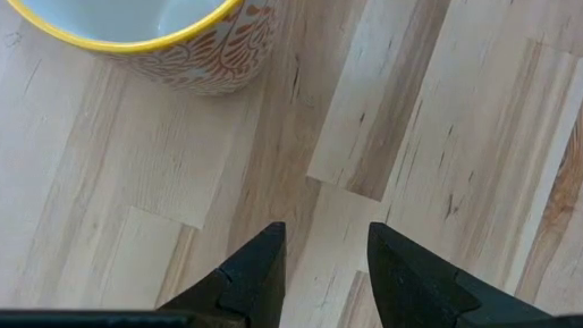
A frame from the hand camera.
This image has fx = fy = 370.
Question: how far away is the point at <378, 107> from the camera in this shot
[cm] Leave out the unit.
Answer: 20.4

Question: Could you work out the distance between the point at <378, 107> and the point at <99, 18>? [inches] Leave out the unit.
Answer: 5.5

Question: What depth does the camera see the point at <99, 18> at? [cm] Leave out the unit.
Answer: 15.4

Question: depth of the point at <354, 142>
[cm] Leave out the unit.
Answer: 20.3

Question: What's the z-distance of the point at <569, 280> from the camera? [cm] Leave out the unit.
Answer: 19.9

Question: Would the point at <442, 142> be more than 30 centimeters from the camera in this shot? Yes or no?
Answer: No

